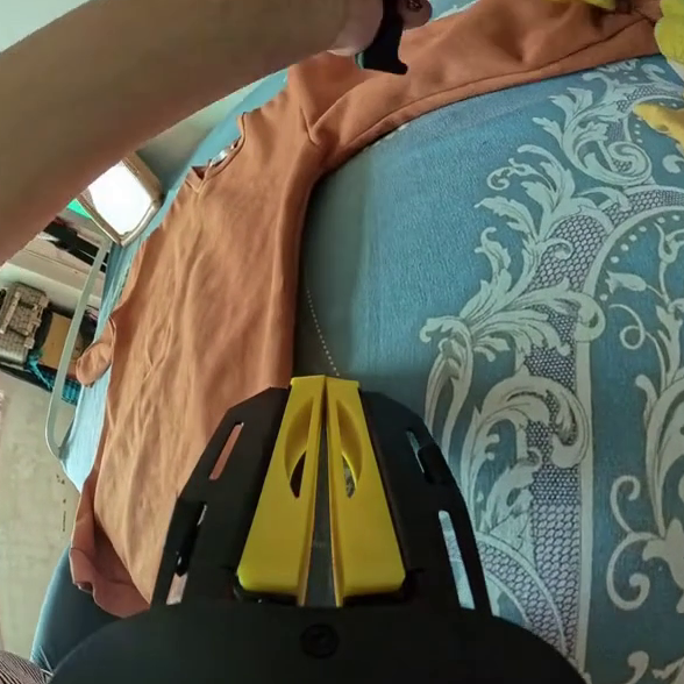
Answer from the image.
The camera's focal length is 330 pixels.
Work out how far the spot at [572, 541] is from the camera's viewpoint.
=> 11.3 centimeters
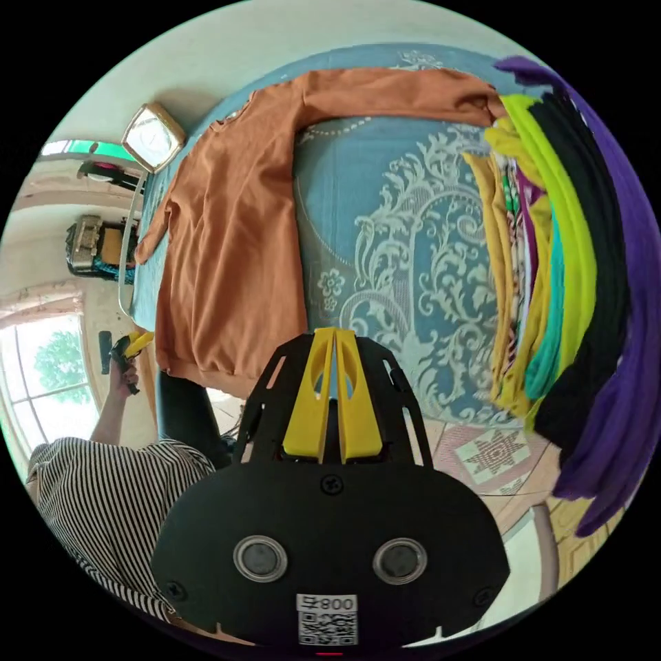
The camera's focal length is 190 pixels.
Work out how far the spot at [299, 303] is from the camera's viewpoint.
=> 31.4 centimeters
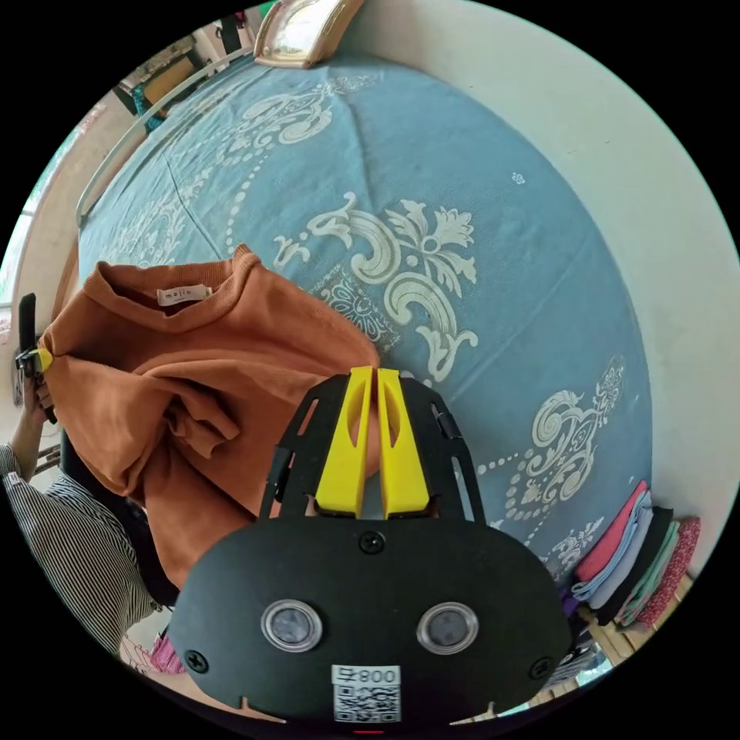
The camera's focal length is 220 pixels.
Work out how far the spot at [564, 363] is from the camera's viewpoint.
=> 27.7 centimeters
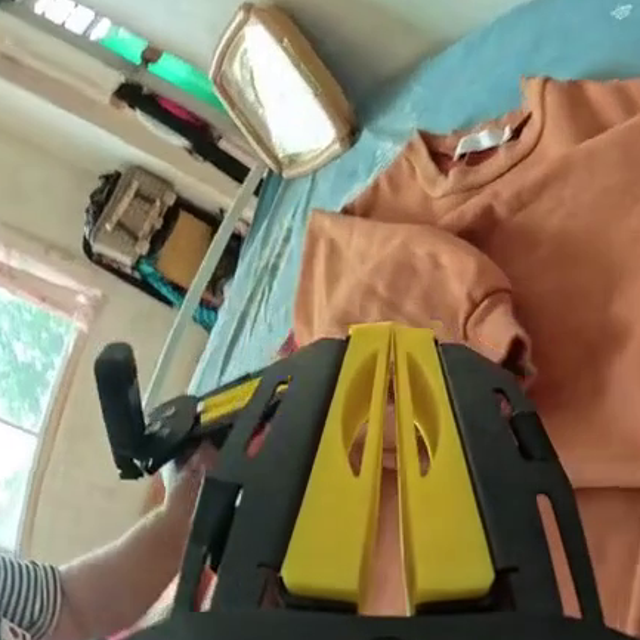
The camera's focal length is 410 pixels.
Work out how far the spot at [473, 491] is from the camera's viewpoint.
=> 6.9 centimeters
